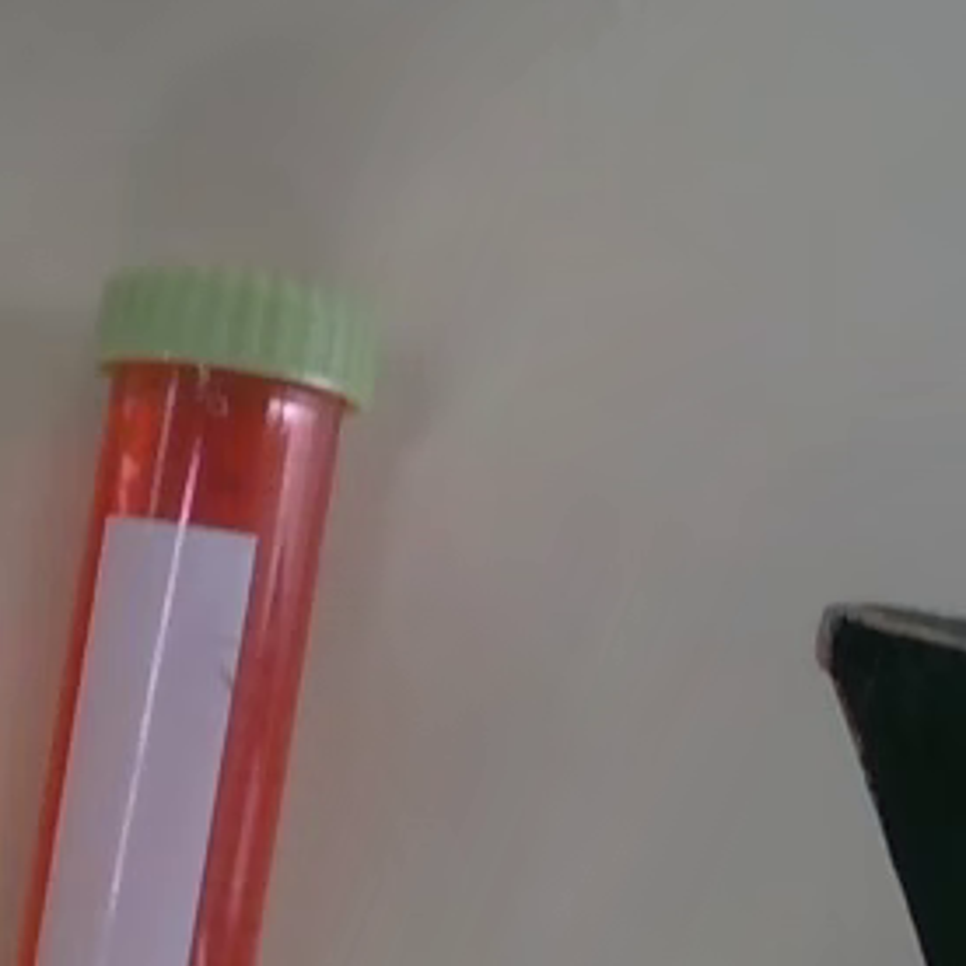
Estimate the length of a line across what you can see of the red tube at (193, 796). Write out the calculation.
True size ≈ 2.8 cm
Edge pixels: (52, 774), (276, 810)
Size in pixels = sqrt((276 - 52)^2 + (810 - 774)^2) = 227 px
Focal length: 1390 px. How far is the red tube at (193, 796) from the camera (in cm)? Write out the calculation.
Distance = focal length * true size / size in pixels = 1390 * 2.8 / 227 = 17.1 cm
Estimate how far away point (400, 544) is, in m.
0.20
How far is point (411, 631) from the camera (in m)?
0.20
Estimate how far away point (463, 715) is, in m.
0.19
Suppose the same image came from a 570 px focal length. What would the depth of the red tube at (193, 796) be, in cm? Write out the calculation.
Distance = focal length * true size / size in pixels = 570 * 2.8 / 227 = 7.0 cm
